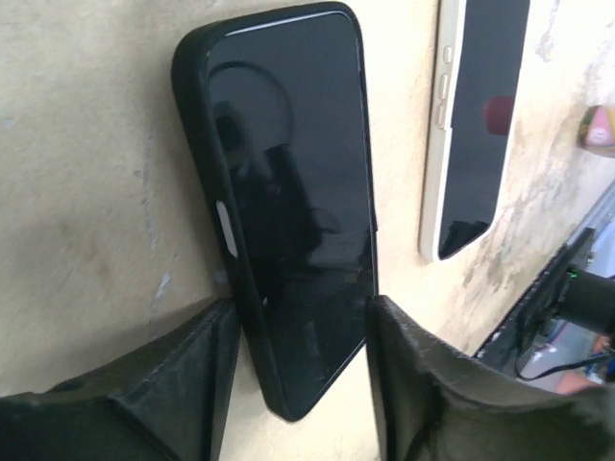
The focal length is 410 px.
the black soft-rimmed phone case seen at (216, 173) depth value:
12 centimeters
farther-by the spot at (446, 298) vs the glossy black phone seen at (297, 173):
15 centimeters
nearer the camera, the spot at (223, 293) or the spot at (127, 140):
the spot at (127, 140)
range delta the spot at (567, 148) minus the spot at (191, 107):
26 centimeters
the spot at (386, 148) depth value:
19 centimeters
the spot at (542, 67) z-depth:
28 centimeters
